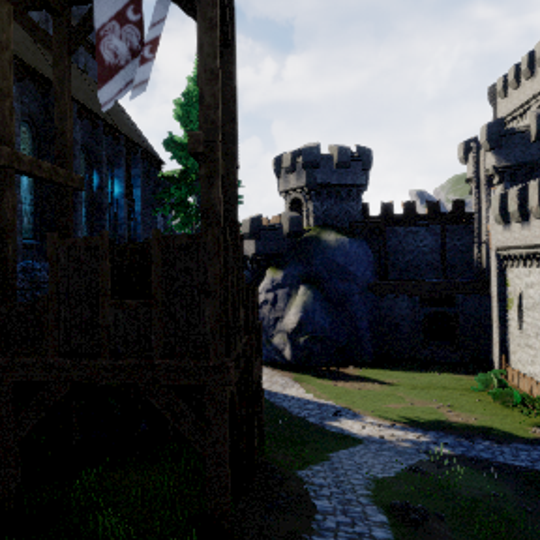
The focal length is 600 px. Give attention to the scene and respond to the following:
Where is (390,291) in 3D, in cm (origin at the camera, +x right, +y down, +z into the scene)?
(896, 160, 4920)

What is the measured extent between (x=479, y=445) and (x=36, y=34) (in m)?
23.6

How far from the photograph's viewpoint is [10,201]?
33.3 feet

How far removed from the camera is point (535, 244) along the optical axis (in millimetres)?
34244

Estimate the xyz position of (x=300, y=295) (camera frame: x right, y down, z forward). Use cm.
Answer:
(207, 190, 4776)

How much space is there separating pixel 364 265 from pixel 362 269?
39 centimetres

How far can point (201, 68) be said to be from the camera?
9.87 m

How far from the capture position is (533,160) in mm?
45586

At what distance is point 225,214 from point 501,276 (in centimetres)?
3194

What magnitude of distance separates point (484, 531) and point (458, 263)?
42.9 m

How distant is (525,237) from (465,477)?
17.9m

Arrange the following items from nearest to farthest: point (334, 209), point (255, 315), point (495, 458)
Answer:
point (255, 315) → point (495, 458) → point (334, 209)

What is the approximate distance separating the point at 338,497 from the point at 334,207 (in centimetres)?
4039

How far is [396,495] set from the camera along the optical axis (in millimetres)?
16451

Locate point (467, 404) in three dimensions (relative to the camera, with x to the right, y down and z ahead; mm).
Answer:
(10191, 7104, 34759)

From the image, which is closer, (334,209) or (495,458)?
(495,458)

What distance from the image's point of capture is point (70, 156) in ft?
42.8

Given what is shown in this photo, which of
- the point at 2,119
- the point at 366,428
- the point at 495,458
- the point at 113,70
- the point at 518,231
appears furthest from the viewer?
the point at 518,231

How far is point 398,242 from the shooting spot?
184 ft

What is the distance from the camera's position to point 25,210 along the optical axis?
17.8 m

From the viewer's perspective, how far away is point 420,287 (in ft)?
161

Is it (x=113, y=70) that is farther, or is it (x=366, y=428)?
(x=366, y=428)

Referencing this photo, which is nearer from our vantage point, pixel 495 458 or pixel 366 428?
pixel 495 458
